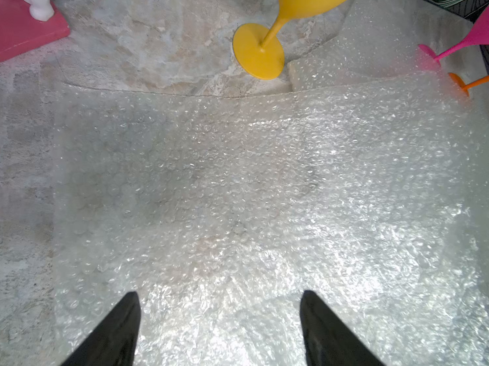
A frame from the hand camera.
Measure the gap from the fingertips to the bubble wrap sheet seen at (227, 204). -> roughly 132 mm
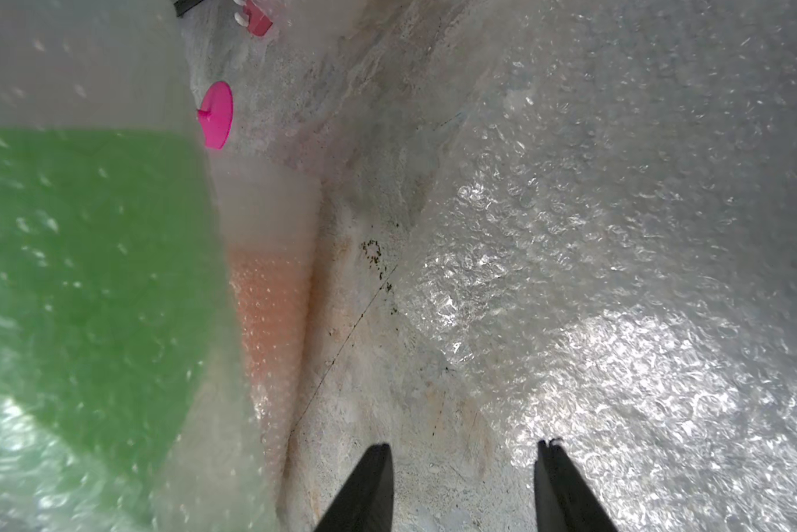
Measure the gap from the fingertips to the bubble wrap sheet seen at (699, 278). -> roughly 131 mm
